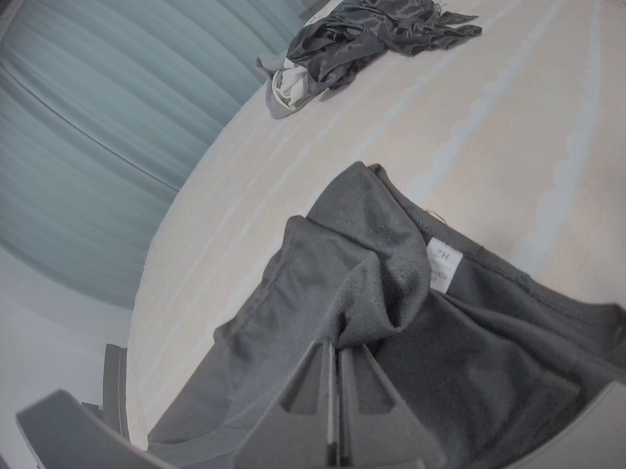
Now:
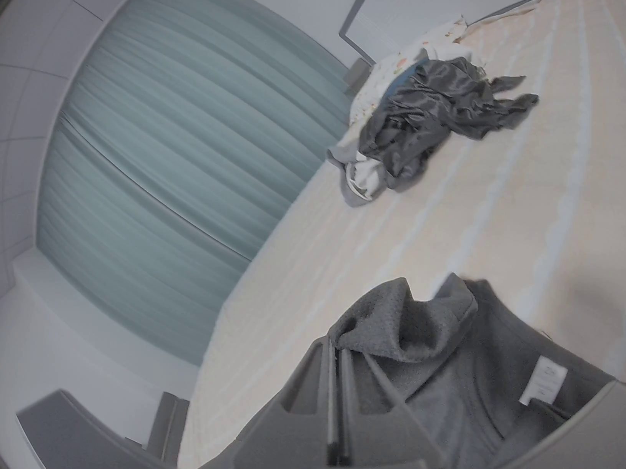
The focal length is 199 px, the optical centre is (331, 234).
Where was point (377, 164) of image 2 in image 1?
[303, 71]
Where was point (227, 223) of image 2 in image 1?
[154, 151]
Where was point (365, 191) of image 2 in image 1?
[289, 100]
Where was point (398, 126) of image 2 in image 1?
[333, 37]
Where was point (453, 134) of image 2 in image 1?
[388, 52]
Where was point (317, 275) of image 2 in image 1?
[232, 186]
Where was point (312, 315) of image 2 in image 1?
[222, 223]
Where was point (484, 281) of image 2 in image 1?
[378, 166]
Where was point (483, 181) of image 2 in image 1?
[402, 87]
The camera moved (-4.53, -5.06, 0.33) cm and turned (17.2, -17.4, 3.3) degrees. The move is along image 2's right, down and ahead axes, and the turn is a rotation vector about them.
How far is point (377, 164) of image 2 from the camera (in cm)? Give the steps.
In image 1: (303, 71)
Lens distortion: too large to triangulate
Estimated depth ≈ 32.9 cm
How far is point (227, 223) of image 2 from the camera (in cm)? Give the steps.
In image 1: (154, 151)
Lens distortion: too large to triangulate
Estimated depth ≈ 148.0 cm
